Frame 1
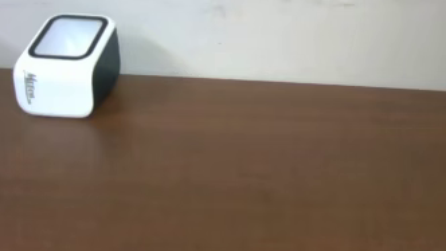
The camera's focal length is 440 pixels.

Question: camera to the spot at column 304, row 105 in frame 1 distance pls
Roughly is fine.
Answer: Roughly 556 millimeters.

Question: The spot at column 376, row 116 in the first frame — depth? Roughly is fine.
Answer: That's 525 millimeters.

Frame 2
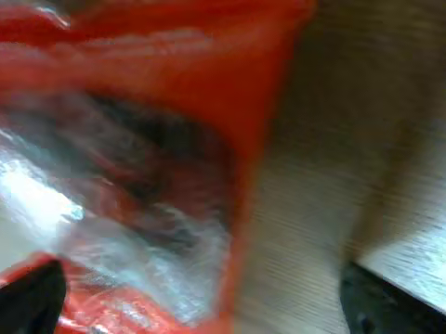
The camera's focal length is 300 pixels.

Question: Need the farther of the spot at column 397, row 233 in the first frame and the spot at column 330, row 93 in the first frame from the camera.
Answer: The spot at column 330, row 93 in the first frame is the more distant one.

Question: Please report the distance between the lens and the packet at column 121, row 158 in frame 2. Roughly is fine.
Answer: Around 111 millimeters.

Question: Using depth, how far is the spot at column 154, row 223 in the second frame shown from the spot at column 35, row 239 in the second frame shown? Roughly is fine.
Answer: About 86 millimeters, straight-line.

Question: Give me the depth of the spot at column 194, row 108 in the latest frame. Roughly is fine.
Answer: That's 92 millimeters.

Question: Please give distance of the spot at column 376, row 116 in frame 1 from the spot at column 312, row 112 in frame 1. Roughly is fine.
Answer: Estimated: 81 millimeters.

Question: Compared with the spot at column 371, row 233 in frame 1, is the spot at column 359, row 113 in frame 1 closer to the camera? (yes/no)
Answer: No

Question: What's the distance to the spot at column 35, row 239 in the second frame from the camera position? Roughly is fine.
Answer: Close to 159 millimeters.

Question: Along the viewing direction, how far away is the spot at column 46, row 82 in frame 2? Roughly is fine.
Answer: I'd estimate 105 millimeters.

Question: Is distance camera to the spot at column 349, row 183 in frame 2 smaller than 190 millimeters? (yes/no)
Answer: Yes

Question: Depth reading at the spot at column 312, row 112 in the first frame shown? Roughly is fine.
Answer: I'd estimate 540 millimeters.

